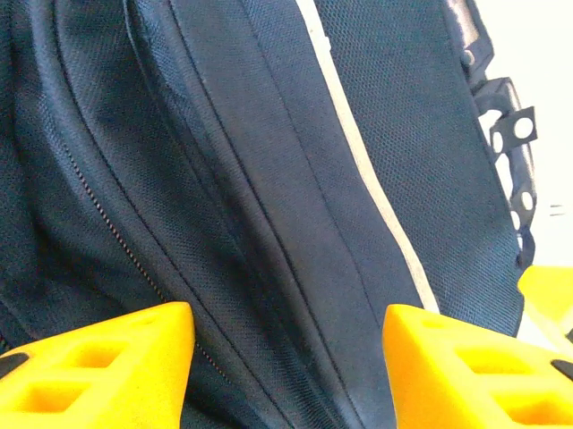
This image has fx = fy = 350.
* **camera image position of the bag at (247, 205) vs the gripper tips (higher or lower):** Higher
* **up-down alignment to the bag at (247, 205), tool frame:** Up 2.6 centimeters
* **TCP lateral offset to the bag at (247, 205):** Left 1.2 centimeters
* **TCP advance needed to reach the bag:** 1.9 centimeters
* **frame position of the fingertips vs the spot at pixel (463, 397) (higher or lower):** Higher
